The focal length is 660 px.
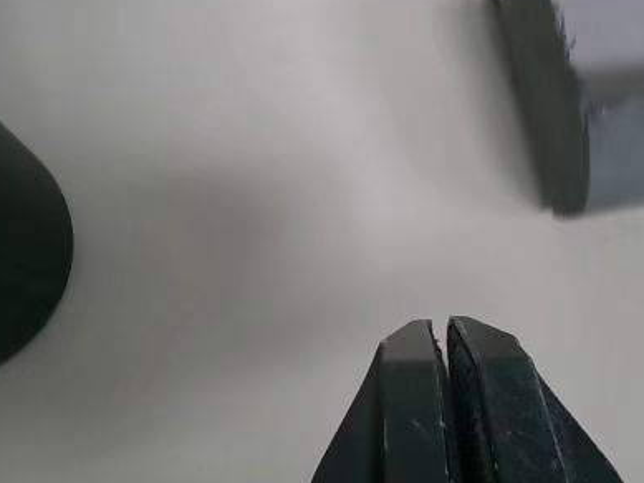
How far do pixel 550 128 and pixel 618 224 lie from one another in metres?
0.03

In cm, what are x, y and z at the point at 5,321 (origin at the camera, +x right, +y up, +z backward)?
(-6.9, -1.8, -14.7)

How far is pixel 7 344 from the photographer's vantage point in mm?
153

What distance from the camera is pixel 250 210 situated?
0.532 ft

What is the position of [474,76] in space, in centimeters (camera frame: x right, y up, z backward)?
(4.0, 4.4, -17.0)

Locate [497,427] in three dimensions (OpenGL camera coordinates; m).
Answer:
(0.018, -0.019, -0.065)

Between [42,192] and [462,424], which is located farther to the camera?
[42,192]

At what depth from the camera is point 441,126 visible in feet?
0.55

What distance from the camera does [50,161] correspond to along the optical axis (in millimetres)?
168

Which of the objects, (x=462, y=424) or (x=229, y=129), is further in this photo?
(x=229, y=129)

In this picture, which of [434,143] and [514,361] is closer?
[514,361]

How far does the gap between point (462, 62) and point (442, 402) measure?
0.12 m

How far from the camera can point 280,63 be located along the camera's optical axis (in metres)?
0.17

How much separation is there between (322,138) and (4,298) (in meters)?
0.08

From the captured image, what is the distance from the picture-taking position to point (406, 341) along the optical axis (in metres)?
0.09

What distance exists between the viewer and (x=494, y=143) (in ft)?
0.55

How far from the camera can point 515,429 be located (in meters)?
0.07

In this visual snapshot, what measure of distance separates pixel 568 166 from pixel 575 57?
25 millimetres

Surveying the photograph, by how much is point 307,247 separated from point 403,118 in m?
0.04

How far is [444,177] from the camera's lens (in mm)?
164

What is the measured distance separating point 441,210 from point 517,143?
0.03 metres
